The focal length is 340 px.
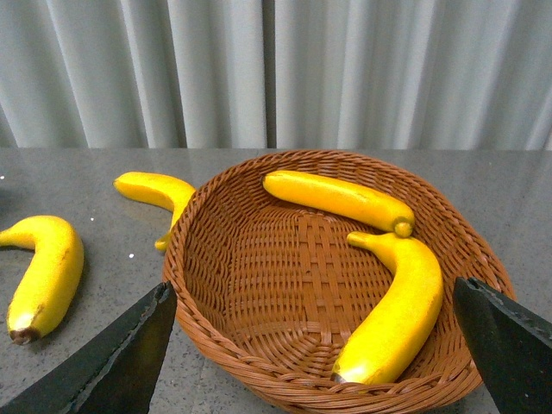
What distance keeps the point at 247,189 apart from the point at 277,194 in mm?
36

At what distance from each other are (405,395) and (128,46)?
656 millimetres

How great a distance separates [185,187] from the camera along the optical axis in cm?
43.0

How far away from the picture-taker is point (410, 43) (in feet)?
1.873

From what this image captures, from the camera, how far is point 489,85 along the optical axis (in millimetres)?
599

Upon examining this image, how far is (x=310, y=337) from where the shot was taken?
0.265 m

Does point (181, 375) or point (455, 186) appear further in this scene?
point (455, 186)

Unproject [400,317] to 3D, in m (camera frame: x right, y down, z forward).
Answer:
(0.085, 0.073, 0.235)

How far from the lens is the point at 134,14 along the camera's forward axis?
0.549 metres

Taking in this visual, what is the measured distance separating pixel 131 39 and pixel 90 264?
0.402m

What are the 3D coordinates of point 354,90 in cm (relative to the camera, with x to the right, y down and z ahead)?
(13.8, -21.6, 61.0)

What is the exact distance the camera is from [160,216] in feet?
1.444

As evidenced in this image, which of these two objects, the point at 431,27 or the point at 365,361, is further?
the point at 431,27

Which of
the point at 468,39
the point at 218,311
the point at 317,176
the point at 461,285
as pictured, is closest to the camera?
the point at 461,285

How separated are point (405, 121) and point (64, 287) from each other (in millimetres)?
591

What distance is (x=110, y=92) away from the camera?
63.3cm

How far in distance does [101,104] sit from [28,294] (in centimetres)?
46.7

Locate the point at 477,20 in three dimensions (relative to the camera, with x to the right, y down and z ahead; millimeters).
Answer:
(329, -314, 558)

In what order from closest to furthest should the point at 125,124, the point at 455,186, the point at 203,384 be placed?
the point at 203,384 < the point at 455,186 < the point at 125,124

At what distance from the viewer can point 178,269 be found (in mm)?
254

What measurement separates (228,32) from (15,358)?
21.28 inches

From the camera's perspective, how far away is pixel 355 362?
20.7 cm

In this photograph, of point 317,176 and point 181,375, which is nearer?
point 181,375
